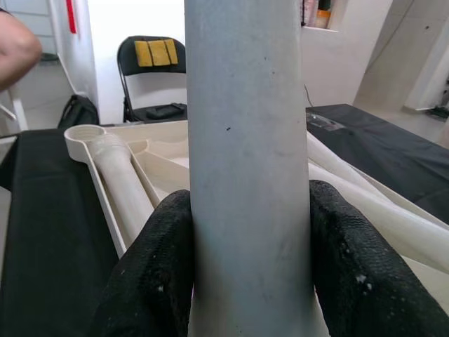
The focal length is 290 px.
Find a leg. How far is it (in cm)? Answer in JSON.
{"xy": [245, 168], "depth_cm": 7.2}
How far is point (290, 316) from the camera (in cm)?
7.3
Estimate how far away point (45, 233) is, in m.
0.261
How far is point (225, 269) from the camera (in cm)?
7.3
